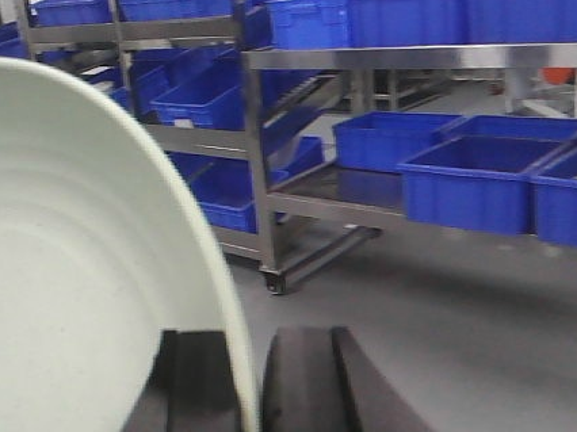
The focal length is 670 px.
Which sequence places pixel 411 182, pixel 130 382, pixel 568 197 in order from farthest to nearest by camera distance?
1. pixel 411 182
2. pixel 568 197
3. pixel 130 382

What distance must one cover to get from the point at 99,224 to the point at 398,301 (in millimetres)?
2172

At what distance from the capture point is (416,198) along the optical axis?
6.220ft

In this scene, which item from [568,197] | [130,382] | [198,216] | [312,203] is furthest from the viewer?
[312,203]

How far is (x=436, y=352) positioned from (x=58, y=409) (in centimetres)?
191.0

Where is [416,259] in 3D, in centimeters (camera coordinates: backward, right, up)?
(-256.4, 47.4, -16.1)

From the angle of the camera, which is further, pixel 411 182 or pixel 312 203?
pixel 312 203

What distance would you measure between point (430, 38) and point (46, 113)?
1789mm

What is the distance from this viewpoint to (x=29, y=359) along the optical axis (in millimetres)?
179

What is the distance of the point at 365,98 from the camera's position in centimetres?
269.3

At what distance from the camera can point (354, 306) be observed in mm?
2277

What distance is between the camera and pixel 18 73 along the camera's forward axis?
166mm

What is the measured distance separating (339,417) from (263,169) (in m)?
2.196

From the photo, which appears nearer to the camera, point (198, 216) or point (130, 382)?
point (198, 216)

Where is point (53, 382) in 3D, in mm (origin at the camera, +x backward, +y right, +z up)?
(-175, -61, -43)

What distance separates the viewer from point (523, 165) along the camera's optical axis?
2.064 meters

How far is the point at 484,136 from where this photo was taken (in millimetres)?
2149

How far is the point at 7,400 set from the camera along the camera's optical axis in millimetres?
179

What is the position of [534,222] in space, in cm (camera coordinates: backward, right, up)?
(-176.7, 62.1, -1.6)

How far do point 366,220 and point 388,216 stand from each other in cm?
8.9

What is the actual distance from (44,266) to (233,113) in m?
2.343

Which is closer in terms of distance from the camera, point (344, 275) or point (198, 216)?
point (198, 216)

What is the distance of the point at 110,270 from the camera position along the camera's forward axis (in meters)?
0.170
